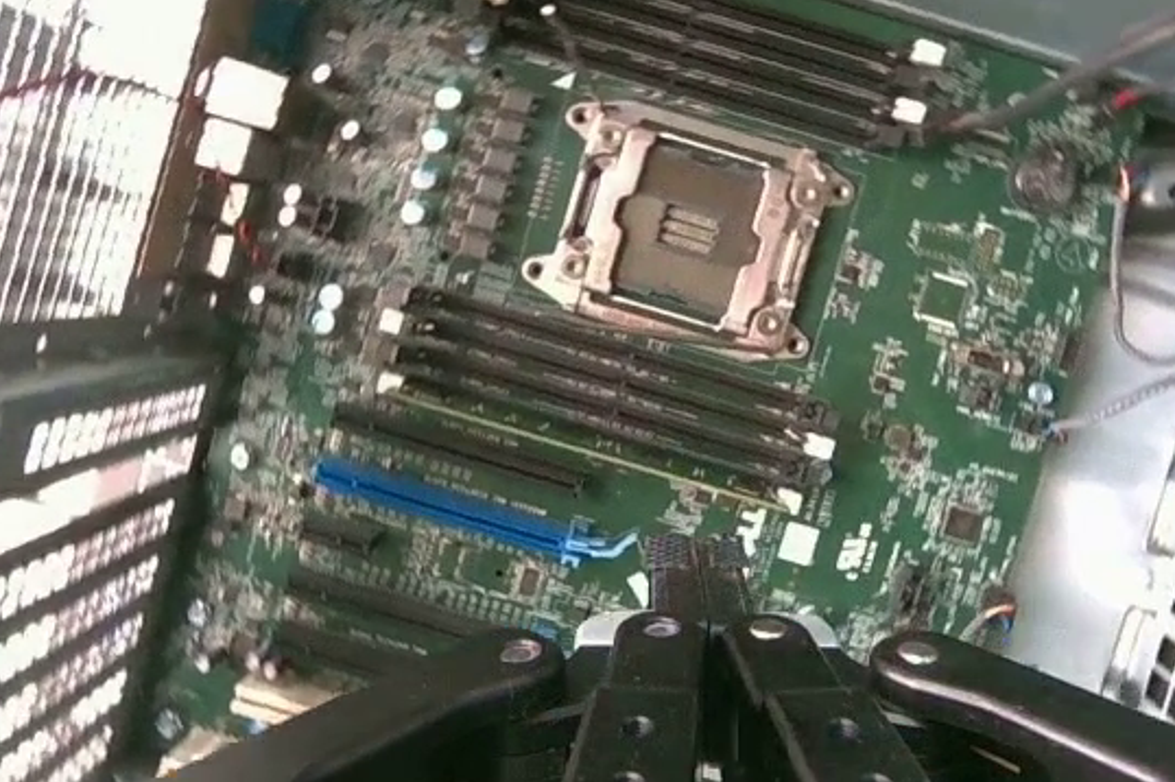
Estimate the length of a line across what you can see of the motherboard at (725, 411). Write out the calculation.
Actual size ≈ 28.1 cm
Edge pixels: (246, 299), (1037, 485)
Apparent size = sqrt((1037 - 246)^2 + (485 - 299)^2) = 813 px
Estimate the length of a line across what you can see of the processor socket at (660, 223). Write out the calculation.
Actual size ≈ 8.4 cm
Edge pixels: (570, 199), (806, 264)
Apparent size = sqrt((806 - 570)^2 + (264 - 199)^2) = 245 px
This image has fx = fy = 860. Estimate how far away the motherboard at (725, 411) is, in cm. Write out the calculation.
Depth = focal length * actual size / apparent size = 860 * 28.1 / 813 = 29.7 cm
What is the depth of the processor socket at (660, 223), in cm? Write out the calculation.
Depth = focal length * actual size / apparent size = 860 * 8.4 / 245 = 29.5 cm
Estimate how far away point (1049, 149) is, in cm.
29.4
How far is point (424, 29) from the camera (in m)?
0.301
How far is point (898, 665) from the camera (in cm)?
9.6
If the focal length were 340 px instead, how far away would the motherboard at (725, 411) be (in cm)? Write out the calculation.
Depth = focal length * actual size / apparent size = 340 * 28.1 / 813 = 11.8 cm
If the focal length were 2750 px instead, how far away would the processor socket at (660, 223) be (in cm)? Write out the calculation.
Depth = focal length * actual size / apparent size = 2750 * 8.4 / 245 = 94.3 cm
